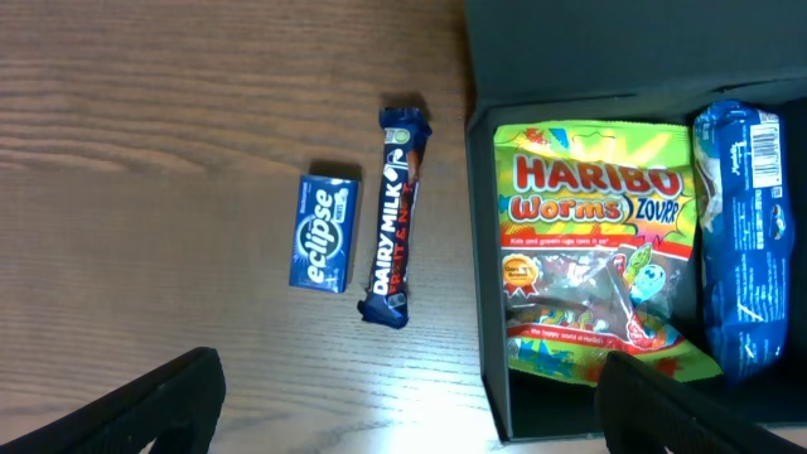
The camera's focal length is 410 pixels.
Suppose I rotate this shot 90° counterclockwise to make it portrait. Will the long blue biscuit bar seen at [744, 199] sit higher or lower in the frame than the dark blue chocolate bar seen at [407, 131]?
Higher.

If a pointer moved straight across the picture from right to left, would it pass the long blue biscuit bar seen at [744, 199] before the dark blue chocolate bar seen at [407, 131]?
Yes.

